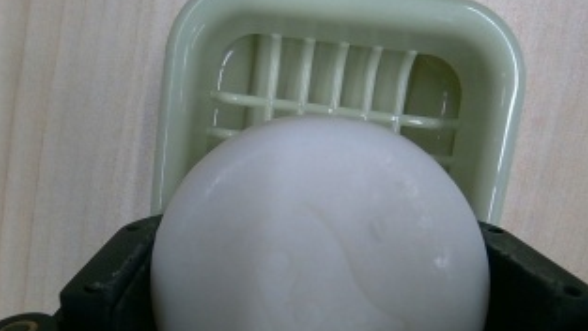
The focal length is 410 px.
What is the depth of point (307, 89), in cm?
10.7
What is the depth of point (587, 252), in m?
0.132
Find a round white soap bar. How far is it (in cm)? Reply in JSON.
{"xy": [320, 267], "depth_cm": 6.8}
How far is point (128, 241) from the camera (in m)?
0.081
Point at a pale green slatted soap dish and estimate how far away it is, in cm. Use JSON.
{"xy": [401, 61], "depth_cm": 10.3}
